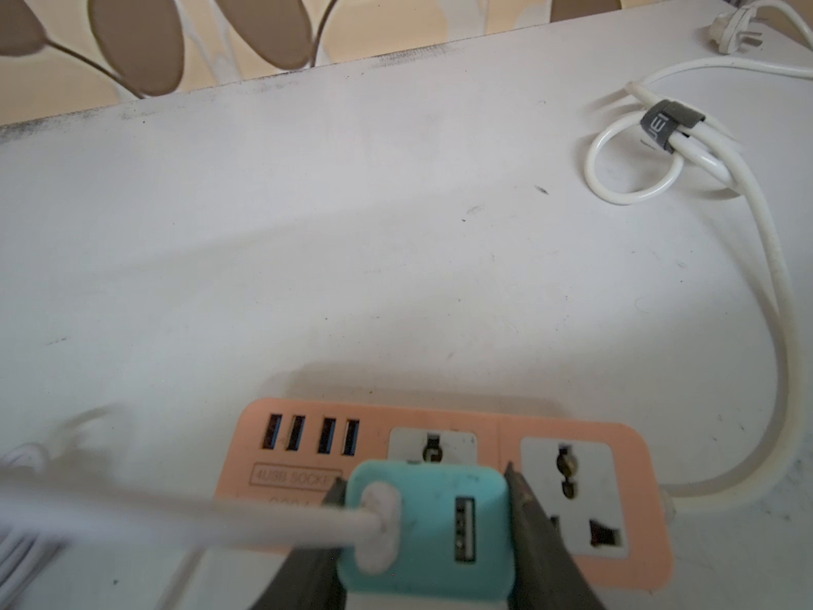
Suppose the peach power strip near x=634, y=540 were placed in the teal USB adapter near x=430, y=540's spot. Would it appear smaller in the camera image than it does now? no
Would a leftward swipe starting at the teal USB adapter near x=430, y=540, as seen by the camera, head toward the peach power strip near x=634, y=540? no
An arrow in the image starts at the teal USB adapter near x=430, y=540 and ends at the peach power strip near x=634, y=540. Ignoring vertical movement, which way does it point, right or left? right
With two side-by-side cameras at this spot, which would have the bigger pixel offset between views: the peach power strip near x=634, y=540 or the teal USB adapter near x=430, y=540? the teal USB adapter
